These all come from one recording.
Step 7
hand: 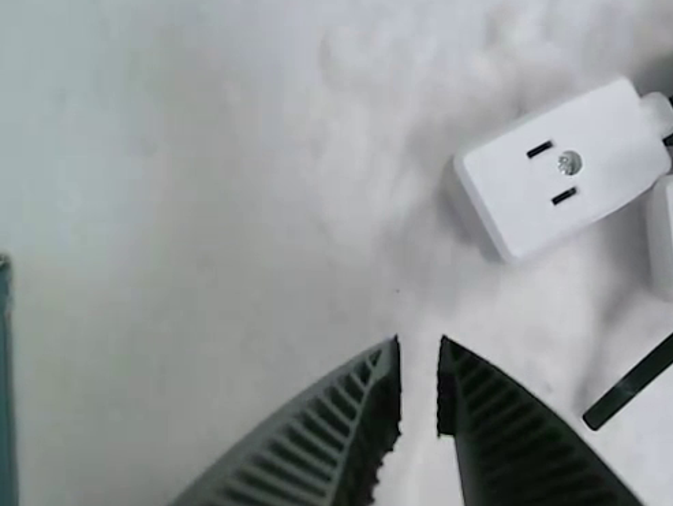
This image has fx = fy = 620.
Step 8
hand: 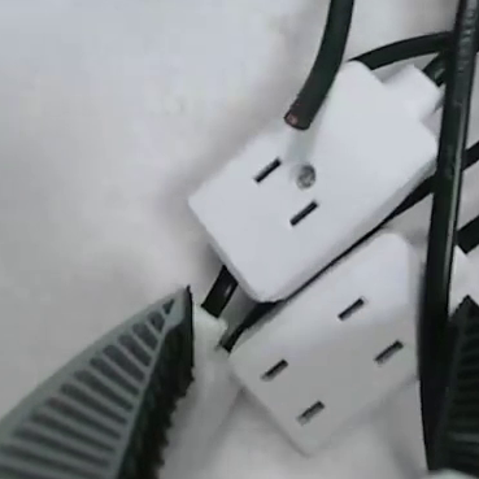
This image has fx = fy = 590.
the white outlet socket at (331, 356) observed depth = 13 centimeters
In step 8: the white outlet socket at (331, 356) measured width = 3 centimeters
